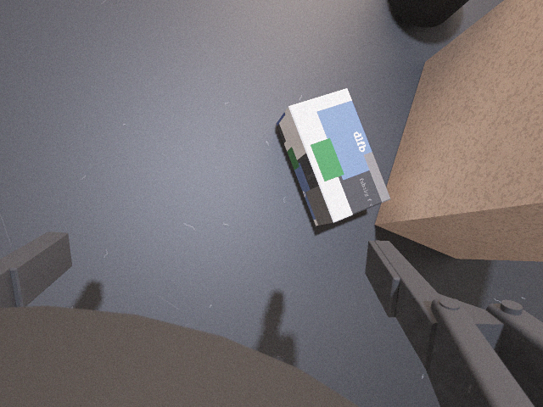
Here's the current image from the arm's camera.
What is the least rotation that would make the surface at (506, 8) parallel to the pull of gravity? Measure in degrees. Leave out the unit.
0
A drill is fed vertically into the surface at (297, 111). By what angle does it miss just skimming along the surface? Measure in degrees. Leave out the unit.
89
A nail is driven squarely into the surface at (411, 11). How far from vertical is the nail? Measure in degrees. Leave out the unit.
89
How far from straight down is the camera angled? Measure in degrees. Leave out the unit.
14
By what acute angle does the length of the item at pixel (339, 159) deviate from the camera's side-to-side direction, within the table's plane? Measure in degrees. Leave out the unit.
69
